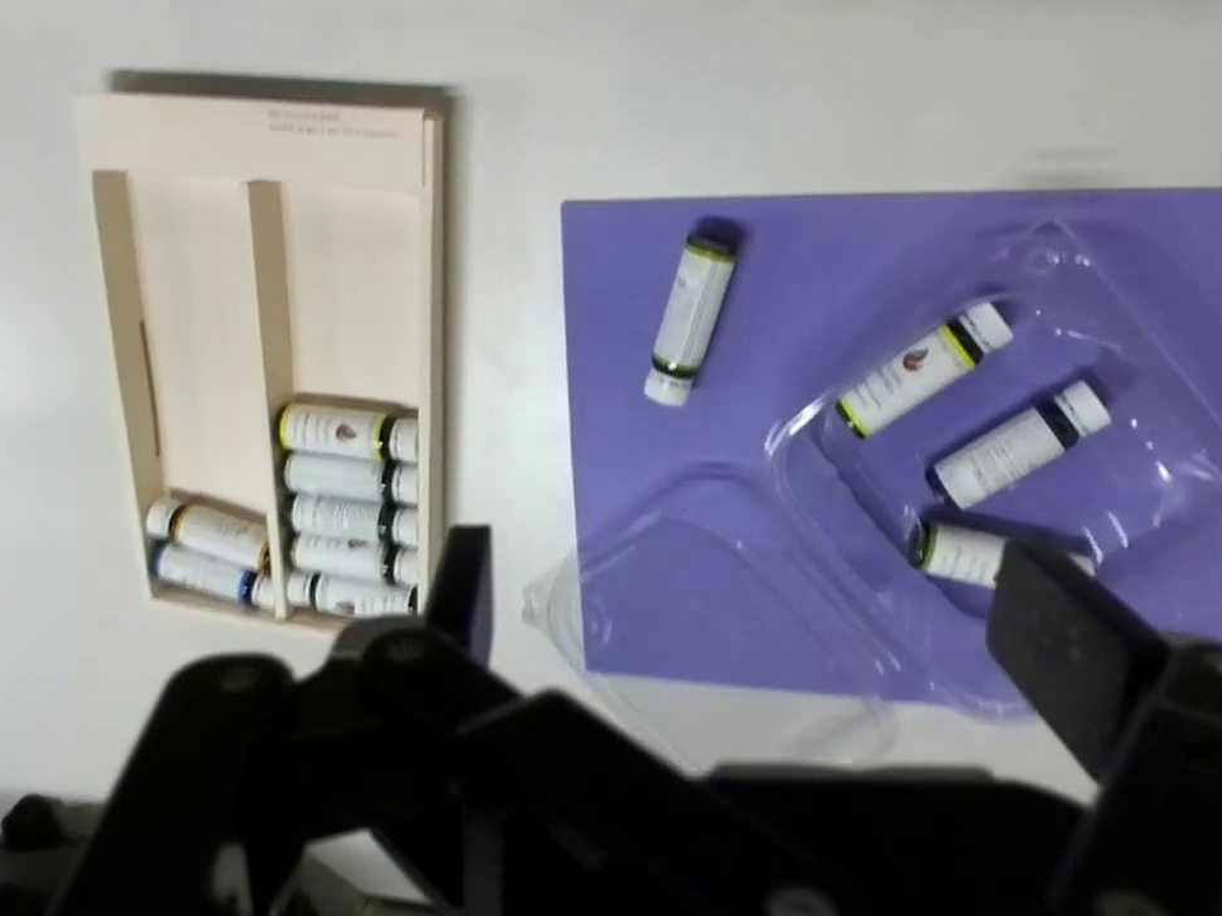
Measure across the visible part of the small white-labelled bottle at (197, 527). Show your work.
Actual size ≈ 7.7 cm
Endpoints: (146, 512), (269, 550)
Apparent size = √((269 - 146)² + (550 - 512)²) = 129 px
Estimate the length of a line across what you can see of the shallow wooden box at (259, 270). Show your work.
Actual size ≈ 23.1 cm
Endpoints: (259, 99), (260, 521)
Apparent size = √((260 - 259)² + (521 - 99)²) = 422 px
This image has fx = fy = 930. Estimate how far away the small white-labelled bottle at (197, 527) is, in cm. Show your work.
Distance from the camera = focal length · actual size / apparent size = 930 · 7.7 / 129 = 55.5 cm
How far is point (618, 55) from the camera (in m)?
0.413
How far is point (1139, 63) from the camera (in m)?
0.376
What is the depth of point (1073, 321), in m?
0.417
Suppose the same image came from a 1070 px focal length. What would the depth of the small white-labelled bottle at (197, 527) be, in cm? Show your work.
Distance from the camera = focal length · actual size / apparent size = 1070 · 7.7 / 129 = 63.9 cm
